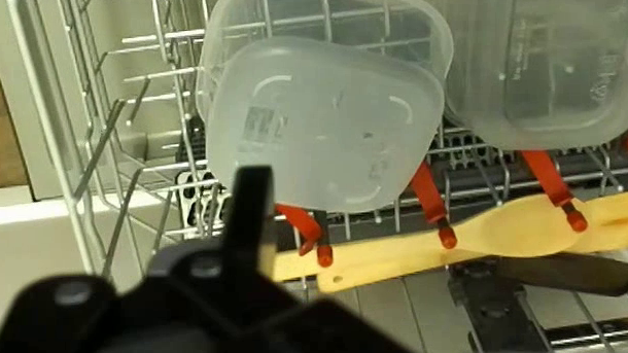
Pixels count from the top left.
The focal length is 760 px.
- Tell me if pixel x=617, y=206 is beyond 24 centimetres from the camera. Write 1 for yes and 0 for no.
- 1
- distance from camera to the wooden spoon at pixel x=521, y=226, in cm? Round it. Don't use digits.
- fifty-four centimetres
- How far away does pixel x=335, y=27 sit from the point where this was shot, in cm? Round it. Don't use digits.
- forty-seven centimetres
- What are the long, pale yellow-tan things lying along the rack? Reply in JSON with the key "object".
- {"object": "kitchen utensils"}
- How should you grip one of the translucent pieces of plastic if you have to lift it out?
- Gently, by its rim or edge.
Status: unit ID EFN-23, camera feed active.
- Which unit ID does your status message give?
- EFN-23
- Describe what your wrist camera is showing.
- I'm looking down into a dishwasher rack that holds cloudy plastic containers and light wooden-looking utensils, with my dark gripper in the foreground.
- Quick one: how much further out is pixel x=461, y=228 than pixel x=25, y=317, in cm? Round it. Don't use digits.
- forty-four centimetres
